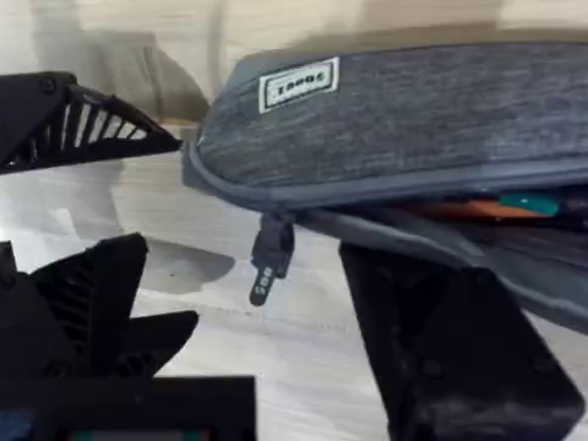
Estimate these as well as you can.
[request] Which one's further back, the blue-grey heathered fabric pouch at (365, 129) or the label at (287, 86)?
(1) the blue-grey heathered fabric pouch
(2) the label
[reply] 2
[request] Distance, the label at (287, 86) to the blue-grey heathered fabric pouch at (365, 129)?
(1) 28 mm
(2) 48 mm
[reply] 2
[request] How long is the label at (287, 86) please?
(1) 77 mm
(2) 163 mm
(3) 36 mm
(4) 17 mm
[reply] 3
